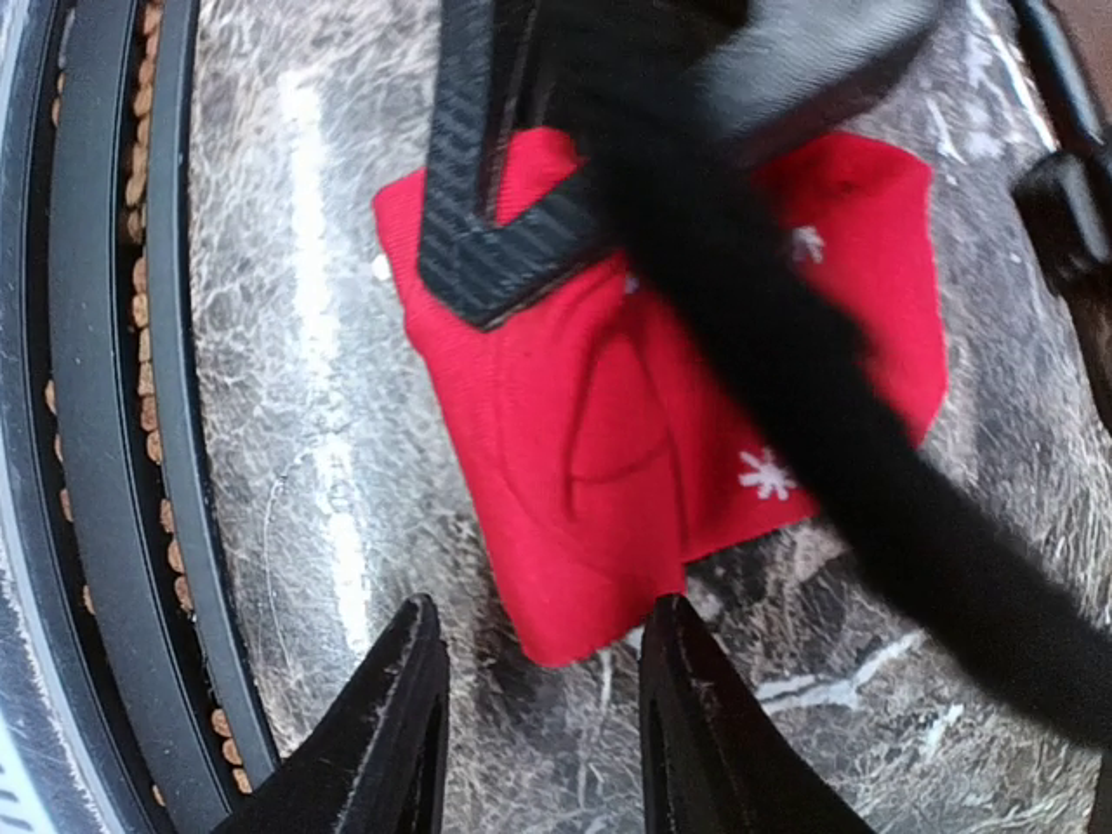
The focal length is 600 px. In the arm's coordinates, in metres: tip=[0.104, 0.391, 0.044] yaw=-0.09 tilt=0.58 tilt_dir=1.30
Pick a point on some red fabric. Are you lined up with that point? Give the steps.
Red fabric: at (612, 464)
Where the gripper would land: (539, 608)
Offset right in the image ~ 0.011 m
Offset up in the image ~ 0.022 m
Image right, in the arm's axes = (cos(yaw), sin(yaw)) = (cos(-0.09), sin(-0.09)) = (0.996, -0.090)
Image up, in the arm's axes = (-sin(yaw), cos(yaw)) = (0.090, 0.996)
Move = offset right * image right + offset up * image up = 0.011 * (0.996, -0.090) + 0.022 * (0.090, 0.996) = (0.013, 0.021) m
New position = tip + move = (0.104, 0.391) + (0.013, 0.021) = (0.117, 0.412) m
Distance to move = sqrt(0.013**2 + 0.021**2) = 0.025 m
Lined up (within 0.02 m)? 0.025 >= 0.02, so no
